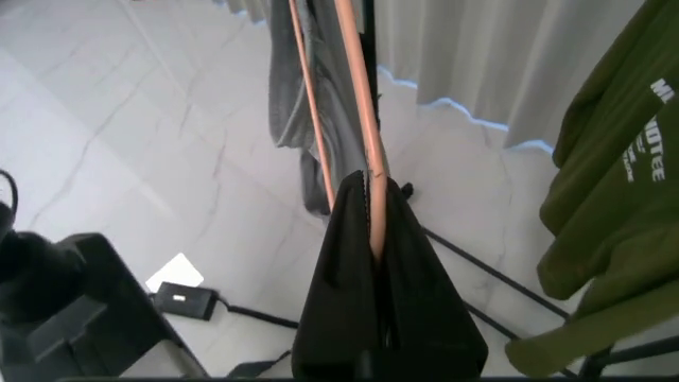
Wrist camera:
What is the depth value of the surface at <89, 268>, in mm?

Estimated at 431 millimeters.

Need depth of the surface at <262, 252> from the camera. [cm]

Looks like 126.9 centimeters.

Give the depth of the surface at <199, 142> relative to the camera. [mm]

It's 1633 millimeters away.

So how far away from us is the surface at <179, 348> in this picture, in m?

0.389 meters.

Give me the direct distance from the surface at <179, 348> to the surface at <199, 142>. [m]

Best guess: 1.388 meters.

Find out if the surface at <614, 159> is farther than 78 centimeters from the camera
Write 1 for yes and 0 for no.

0

